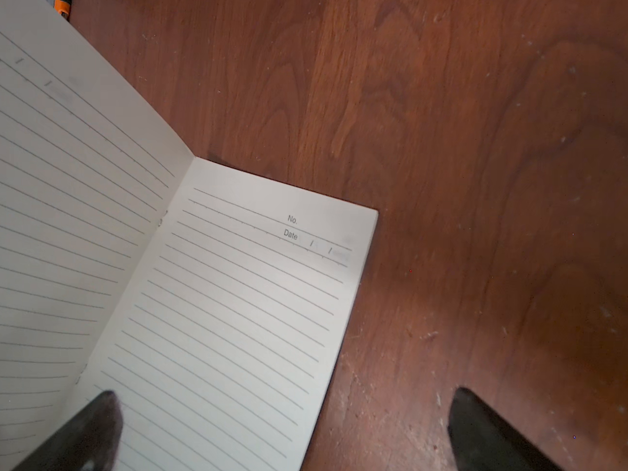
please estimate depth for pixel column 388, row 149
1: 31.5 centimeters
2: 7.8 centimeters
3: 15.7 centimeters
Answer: 3: 15.7 centimeters
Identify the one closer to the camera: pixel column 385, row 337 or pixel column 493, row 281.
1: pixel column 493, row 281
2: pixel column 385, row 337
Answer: 1: pixel column 493, row 281
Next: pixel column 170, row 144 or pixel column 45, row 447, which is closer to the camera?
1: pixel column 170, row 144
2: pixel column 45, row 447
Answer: 2: pixel column 45, row 447
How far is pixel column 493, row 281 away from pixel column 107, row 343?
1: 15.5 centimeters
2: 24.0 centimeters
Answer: 2: 24.0 centimeters
